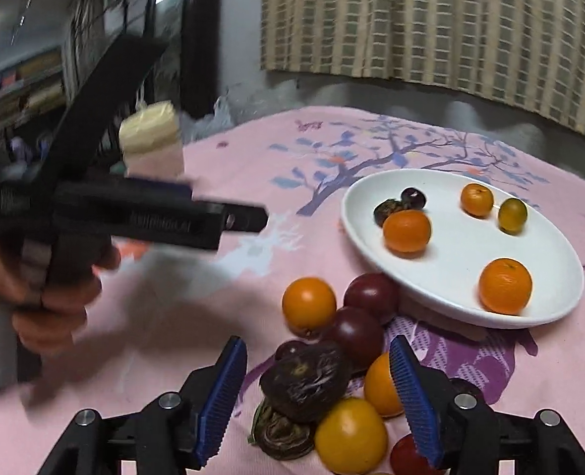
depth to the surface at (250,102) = 1245 millimeters
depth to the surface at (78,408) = 146 millimeters
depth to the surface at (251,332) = 206 millimeters
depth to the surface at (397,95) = 1044 millimeters
